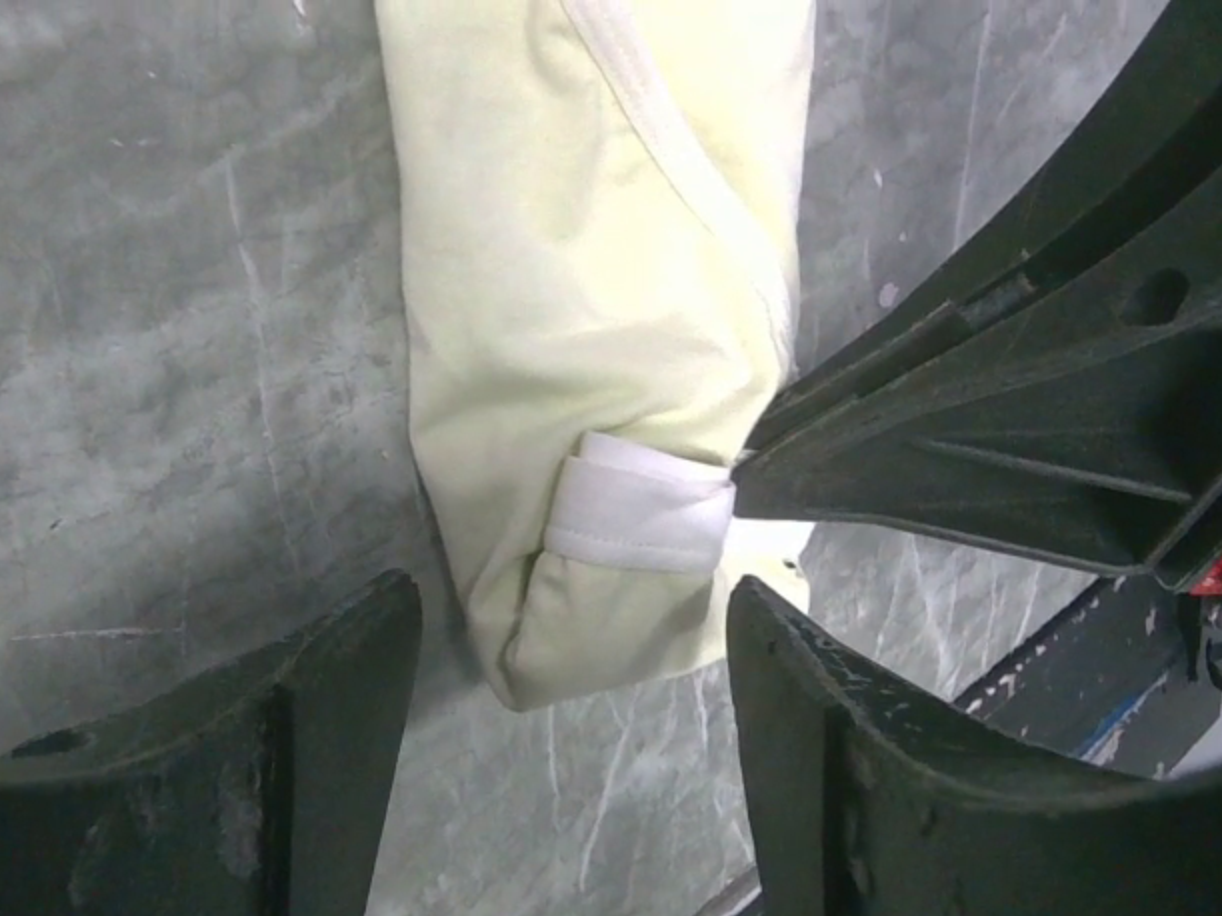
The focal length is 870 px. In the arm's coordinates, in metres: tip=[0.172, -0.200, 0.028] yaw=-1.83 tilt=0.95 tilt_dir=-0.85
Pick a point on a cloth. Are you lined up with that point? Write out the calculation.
Cloth: pixel (601, 115)
Spot straight below the gripper: (566, 586)
Gap right in the picture ≈ 0.012 m
Gap up in the picture ≈ 0.081 m
Picture right, in the arm's axes = (cos(yaw), sin(yaw)) = (cos(-1.83), sin(-1.83)) = (-0.256, -0.967)
Picture up, in the arm's axes = (-sin(yaw), cos(yaw)) = (0.967, -0.256)
Move = gap right × picture right + gap up × picture up = 0.012 × (-0.256, -0.967) + 0.081 × (0.967, -0.256) = (0.075, -0.032) m
Target = tip + move = (0.172, -0.200) + (0.075, -0.032) = (0.247, -0.232) m
Length of the move = √(0.075² + (-0.032)²) = 0.082 m
Lined up (within 0.02 m)? 0.082 ≥ 0.02, so no
